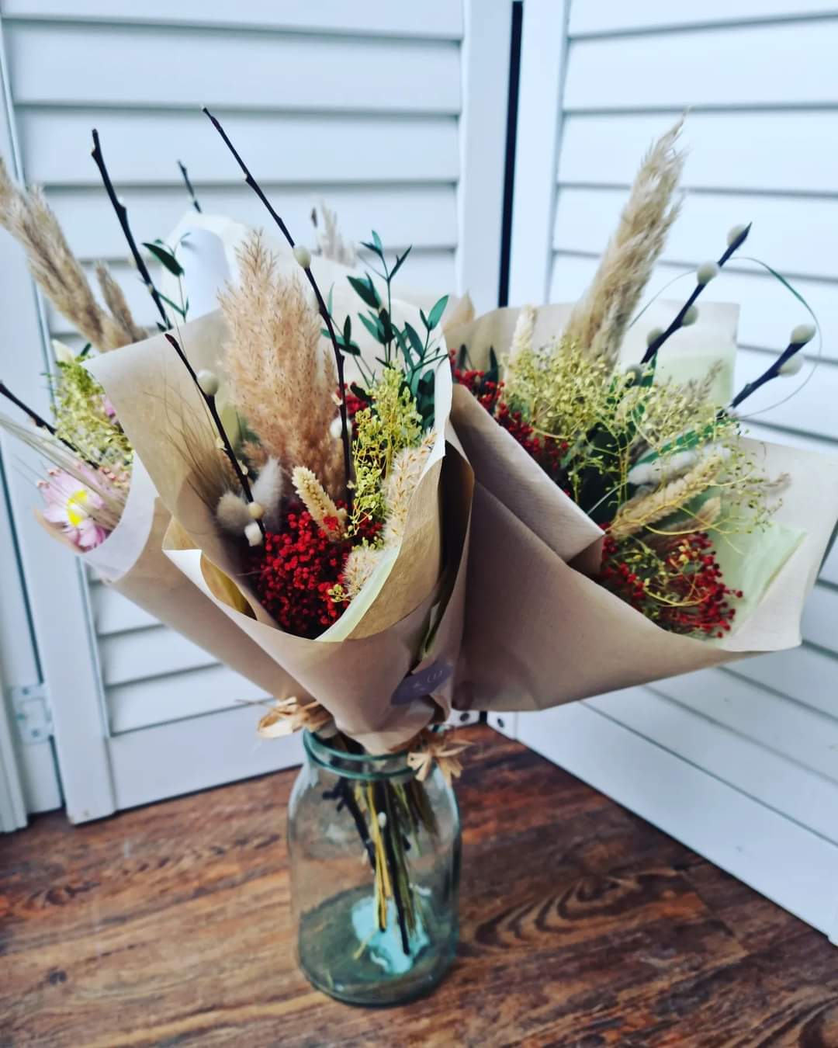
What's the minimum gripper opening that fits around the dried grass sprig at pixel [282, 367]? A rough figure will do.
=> 0.06 meters
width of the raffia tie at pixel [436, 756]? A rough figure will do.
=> 0.04 meters
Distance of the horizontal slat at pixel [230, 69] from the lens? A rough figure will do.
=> 1.06 meters
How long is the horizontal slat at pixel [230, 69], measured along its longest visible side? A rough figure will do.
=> 0.37 meters
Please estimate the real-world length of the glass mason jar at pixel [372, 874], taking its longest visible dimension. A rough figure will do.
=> 0.19 meters
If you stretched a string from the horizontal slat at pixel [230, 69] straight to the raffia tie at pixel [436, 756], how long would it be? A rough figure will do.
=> 0.58 meters
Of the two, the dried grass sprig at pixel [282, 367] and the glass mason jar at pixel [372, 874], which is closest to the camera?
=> the dried grass sprig
